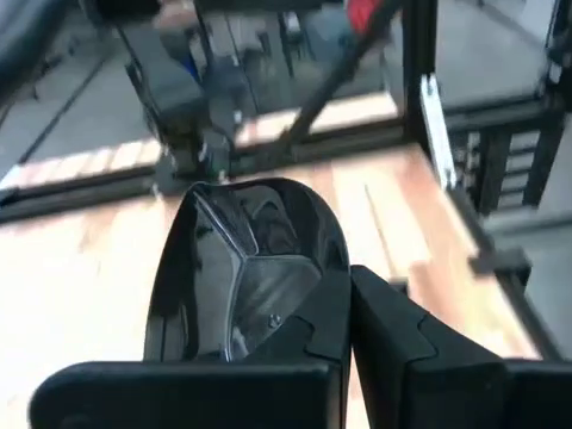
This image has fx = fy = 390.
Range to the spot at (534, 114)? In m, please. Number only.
0.559
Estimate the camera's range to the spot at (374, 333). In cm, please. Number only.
7.5
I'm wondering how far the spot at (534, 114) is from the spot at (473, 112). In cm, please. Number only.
8.8
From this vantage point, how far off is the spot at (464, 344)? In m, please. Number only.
0.061
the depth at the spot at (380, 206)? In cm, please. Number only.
51.3
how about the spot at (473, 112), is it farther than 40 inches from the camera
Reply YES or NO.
NO.
